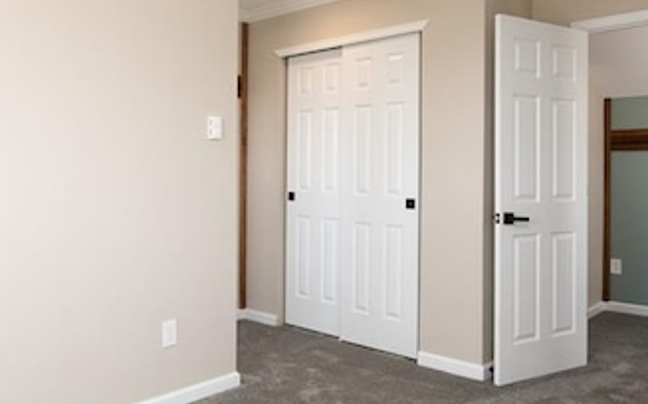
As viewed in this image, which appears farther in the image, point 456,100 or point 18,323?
point 456,100

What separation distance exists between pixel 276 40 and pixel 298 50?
265mm

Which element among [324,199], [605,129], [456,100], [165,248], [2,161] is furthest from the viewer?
[605,129]

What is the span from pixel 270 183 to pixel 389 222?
3.68 ft

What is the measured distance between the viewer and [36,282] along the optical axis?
238 centimetres

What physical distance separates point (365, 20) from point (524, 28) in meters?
1.02

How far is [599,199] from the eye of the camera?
5543 millimetres

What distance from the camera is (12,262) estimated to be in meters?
2.30

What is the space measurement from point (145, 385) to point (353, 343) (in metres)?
1.72

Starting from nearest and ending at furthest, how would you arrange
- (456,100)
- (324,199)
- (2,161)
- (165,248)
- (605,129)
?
(2,161) → (165,248) → (456,100) → (324,199) → (605,129)

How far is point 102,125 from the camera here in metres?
2.62

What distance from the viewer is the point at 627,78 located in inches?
211

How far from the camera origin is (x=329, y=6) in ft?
13.9

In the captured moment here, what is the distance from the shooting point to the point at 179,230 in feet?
9.74

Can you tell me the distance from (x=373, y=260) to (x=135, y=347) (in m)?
1.83

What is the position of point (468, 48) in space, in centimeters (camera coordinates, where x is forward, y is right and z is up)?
(355, 82, 89)

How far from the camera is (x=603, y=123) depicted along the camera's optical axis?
18.4 feet

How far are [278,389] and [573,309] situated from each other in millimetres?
1914

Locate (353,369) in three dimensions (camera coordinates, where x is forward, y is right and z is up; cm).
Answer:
(363, 17, -102)

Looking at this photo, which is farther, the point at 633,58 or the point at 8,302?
the point at 633,58

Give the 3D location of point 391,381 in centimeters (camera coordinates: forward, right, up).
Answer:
(343, 37, -103)

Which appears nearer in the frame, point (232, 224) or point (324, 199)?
point (232, 224)

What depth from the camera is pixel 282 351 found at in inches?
155
